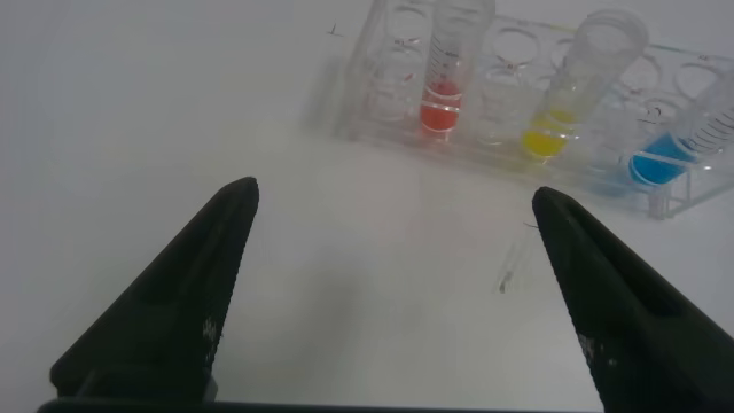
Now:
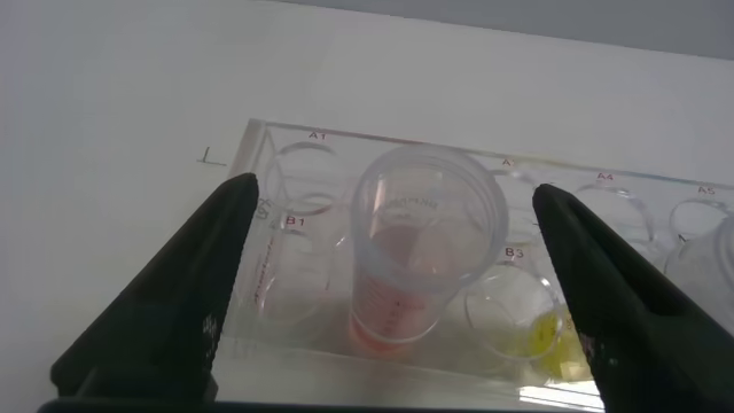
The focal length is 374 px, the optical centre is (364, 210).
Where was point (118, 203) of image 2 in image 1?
[278, 57]
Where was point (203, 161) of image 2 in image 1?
[331, 33]
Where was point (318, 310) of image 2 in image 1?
[395, 122]
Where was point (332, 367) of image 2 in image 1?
[400, 152]
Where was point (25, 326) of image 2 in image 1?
[233, 116]
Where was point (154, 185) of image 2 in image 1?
[298, 48]
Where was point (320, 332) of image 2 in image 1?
[396, 134]
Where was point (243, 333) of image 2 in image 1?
[351, 131]
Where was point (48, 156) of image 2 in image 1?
[235, 27]
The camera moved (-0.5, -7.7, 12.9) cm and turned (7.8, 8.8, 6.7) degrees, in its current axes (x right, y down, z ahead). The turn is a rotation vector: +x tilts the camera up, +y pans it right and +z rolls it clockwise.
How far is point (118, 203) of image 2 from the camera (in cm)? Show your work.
Same point in image 1: (278, 57)
Lens distortion: small
Corrected for the turn = (278, 57) rotated by (-7.8, -8.8, -6.7) degrees = (205, 122)
Shift in x = 205 − 118 = 87 px
Pixels from centre = 205 − 364 = -159 px
Depth = (focal length × move right − pixels from centre × move ahead) ÷ shift = (374 × (-0.5) − (-159) × 12.9) ÷ 87 = (-187 − (-2051.1)) ÷ 87 = 1864.1 ÷ 87 = 21.4 cm
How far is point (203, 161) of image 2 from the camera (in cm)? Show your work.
Same point in image 1: (331, 33)
Lens distortion: small
Corrected for the turn = (331, 33) rotated by (-7.8, -8.8, -6.7) degrees = (258, 96)
Shift in y = 96 − 161 = -65 px
Pixels from centre = 96 − 210 = -114 px
Depth = (focal length × move down − pixels from centre × move ahead) ÷ shift = (374 × (-7.7) − (-114) × 12.9) ÷ (-65) = (-2879.8 − (-1470.6)) ÷ (-65) = -1409.2 ÷ (-65) = 21.7 cm
